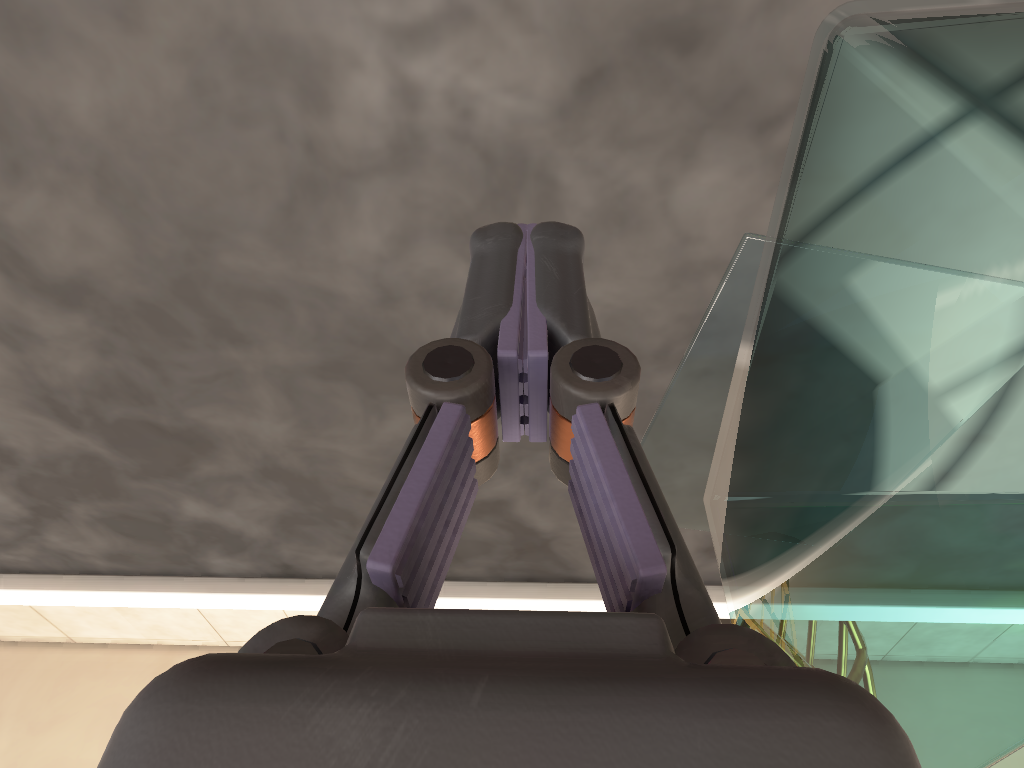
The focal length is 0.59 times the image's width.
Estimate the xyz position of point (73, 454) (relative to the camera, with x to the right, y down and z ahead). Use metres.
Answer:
(-0.254, 0.041, 0.357)

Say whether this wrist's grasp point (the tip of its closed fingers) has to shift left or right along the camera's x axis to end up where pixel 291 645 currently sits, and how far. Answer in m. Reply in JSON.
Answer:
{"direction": "left", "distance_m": 0.028}

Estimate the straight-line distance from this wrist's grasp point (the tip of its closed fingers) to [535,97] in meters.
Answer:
0.109

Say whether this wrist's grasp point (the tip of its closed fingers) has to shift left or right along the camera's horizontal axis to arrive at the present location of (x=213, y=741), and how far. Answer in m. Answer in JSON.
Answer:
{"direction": "left", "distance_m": 0.028}

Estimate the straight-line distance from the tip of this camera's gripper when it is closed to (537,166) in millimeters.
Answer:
110

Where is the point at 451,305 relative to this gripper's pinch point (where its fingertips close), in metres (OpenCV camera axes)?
(-0.030, -0.017, 0.137)

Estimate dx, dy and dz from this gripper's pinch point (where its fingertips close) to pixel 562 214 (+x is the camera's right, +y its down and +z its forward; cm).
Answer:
(1.6, -4.8, 10.4)

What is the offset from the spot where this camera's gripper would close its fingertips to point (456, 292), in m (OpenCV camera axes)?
(-0.027, -0.022, 0.132)

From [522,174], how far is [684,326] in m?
0.101

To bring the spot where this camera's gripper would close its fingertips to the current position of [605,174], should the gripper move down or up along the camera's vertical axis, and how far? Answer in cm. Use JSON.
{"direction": "up", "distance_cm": 6.0}

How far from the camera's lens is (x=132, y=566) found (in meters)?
0.447

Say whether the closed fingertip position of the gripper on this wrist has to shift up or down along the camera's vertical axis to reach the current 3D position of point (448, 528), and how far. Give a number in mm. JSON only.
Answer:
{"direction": "down", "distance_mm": 40}

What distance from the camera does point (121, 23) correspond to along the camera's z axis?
198 millimetres

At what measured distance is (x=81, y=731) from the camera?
6.991 ft

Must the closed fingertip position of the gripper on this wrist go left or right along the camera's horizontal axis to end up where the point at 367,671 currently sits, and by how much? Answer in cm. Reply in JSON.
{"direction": "left", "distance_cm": 1.6}

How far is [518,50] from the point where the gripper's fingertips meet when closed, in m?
0.110

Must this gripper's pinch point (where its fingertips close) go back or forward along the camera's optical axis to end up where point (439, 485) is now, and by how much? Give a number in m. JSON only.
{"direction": "back", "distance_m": 0.047}

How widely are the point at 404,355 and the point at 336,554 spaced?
7.81 inches

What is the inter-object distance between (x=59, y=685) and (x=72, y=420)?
8.553ft

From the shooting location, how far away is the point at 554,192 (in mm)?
233
